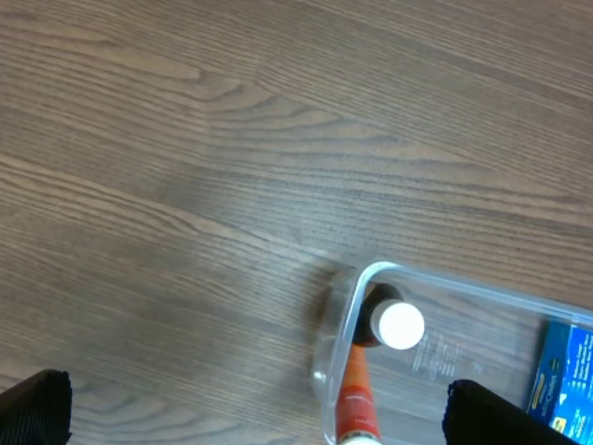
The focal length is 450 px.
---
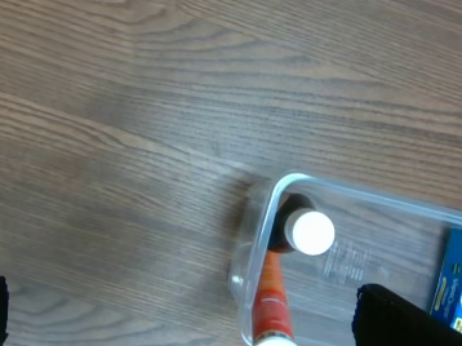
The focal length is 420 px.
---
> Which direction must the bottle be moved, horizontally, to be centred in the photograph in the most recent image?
left
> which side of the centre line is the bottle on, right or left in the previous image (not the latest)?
right
